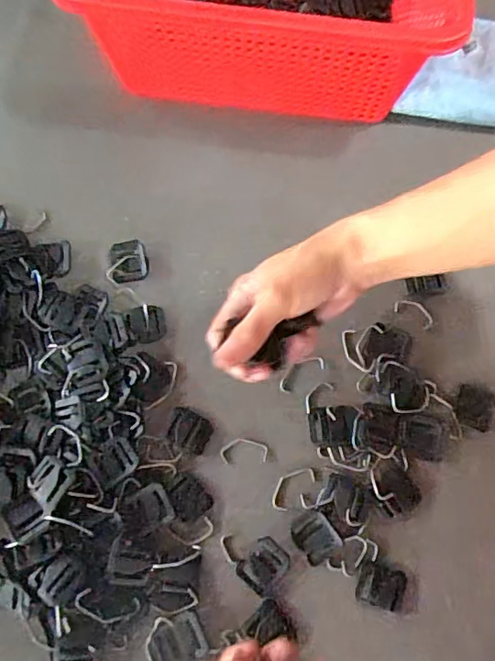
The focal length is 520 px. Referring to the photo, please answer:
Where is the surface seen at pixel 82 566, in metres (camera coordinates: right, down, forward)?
(-0.114, 0.163, 0.357)

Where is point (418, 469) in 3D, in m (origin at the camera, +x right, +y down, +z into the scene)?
(0.130, 0.106, 0.393)

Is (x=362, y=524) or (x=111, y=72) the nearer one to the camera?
(x=362, y=524)

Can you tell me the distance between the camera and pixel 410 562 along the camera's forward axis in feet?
1.230

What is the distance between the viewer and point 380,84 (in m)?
0.427

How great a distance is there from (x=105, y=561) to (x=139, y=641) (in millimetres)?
58

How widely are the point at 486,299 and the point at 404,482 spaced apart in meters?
0.162

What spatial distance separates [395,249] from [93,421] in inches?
9.78

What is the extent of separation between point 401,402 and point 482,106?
28.3cm

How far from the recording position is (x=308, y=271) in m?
0.327

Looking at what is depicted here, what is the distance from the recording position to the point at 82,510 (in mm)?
369

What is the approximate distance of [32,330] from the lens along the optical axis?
413 mm

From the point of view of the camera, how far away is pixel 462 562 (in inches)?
14.74

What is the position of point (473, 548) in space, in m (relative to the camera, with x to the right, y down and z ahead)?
(0.165, 0.159, 0.376)

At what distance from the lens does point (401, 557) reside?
37.6 cm

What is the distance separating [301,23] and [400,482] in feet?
1.106

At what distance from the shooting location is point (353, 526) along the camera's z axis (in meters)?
0.379

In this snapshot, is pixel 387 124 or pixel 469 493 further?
pixel 387 124

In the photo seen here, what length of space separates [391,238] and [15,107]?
371mm

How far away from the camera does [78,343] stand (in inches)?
15.95
